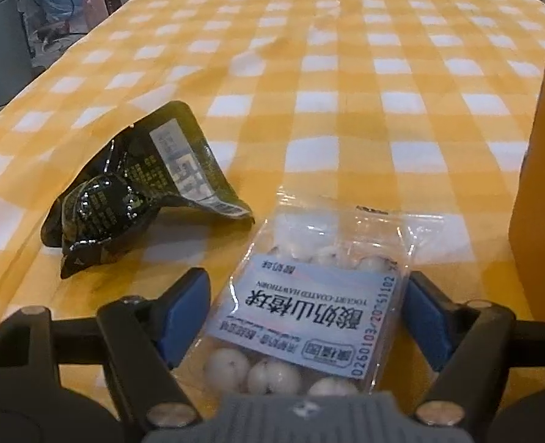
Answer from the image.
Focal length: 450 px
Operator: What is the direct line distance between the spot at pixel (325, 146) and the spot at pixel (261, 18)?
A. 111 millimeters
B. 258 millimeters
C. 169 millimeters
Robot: B
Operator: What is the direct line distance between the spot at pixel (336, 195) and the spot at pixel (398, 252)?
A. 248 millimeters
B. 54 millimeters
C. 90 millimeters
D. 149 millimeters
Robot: B
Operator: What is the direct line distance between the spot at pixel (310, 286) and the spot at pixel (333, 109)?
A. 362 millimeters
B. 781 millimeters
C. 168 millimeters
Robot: C
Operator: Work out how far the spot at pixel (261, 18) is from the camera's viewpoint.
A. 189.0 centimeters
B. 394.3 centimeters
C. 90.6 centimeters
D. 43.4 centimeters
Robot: D
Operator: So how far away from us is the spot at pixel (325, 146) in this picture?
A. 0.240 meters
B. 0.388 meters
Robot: A
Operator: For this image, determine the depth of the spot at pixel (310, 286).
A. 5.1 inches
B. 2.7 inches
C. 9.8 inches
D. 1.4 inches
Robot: A
